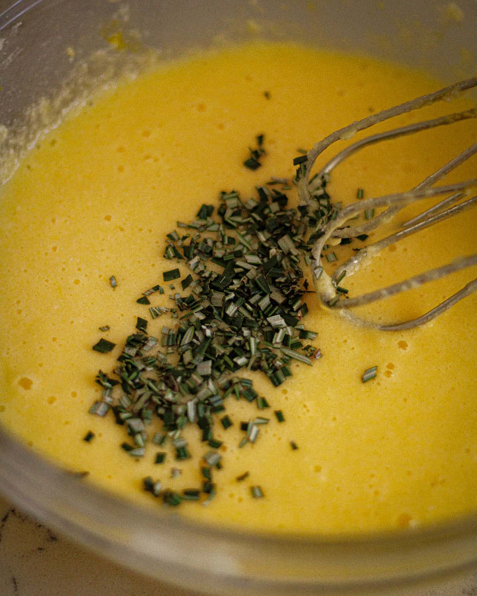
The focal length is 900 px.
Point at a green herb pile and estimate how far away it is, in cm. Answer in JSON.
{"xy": [219, 328], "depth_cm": 22.8}
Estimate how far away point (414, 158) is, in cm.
26.4
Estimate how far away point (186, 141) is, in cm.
26.4
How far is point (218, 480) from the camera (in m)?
0.221
